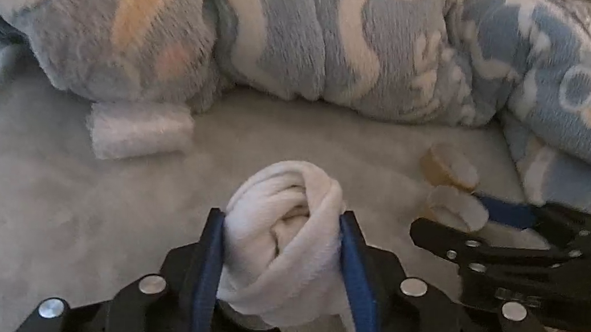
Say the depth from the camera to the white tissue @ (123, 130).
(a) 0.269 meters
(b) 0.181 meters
b
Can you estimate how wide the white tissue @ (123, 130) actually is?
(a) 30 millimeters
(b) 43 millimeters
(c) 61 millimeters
a
